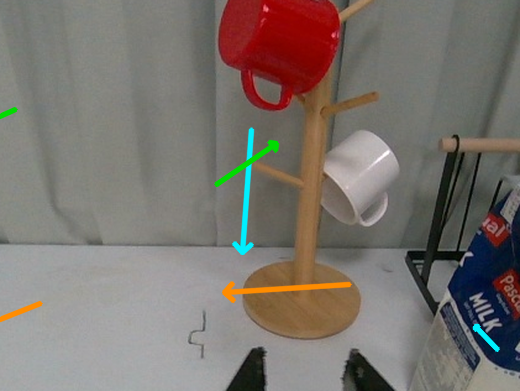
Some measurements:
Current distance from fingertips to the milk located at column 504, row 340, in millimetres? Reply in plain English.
I'd put it at 246 millimetres.
